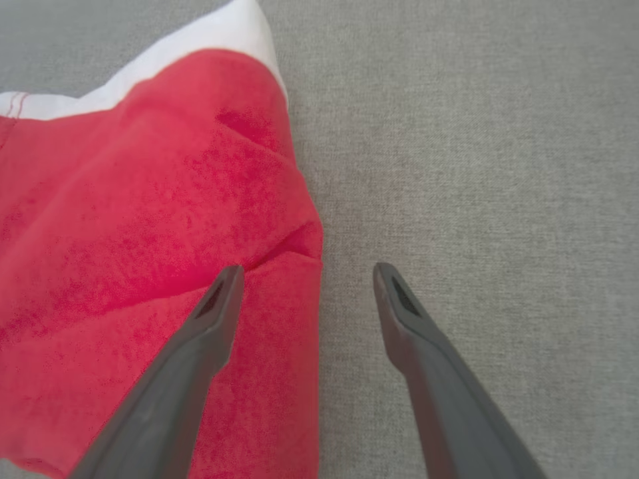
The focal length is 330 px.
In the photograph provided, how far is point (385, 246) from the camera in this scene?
0.455ft

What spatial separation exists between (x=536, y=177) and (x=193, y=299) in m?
0.145

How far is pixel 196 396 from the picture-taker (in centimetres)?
7.0

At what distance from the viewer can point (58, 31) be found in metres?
0.225

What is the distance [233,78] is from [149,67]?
0.129ft

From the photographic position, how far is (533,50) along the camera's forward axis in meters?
0.153

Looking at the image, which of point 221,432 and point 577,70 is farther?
point 577,70

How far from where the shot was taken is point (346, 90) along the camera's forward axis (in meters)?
0.164

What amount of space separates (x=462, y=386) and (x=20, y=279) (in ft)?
0.486

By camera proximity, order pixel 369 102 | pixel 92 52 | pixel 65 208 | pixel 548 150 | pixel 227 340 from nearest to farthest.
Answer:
1. pixel 227 340
2. pixel 65 208
3. pixel 548 150
4. pixel 369 102
5. pixel 92 52

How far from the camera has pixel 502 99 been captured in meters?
0.148

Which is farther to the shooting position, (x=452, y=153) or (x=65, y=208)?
(x=452, y=153)

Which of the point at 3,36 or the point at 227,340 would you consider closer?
the point at 227,340

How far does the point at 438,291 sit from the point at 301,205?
6.5 cm

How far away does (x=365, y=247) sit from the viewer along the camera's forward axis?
0.140 meters

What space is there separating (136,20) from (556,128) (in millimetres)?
248

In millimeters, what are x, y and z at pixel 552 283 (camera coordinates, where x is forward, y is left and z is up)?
(124, -91, -17)

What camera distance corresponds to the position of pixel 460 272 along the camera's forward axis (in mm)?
131

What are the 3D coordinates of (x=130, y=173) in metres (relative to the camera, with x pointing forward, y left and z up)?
(0.114, 0.066, 0.023)

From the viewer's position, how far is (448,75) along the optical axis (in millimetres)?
156

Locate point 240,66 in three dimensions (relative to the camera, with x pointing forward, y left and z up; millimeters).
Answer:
(112, 26, 58)

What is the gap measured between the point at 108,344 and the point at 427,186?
13.9cm

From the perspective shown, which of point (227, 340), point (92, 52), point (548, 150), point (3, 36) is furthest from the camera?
point (3, 36)
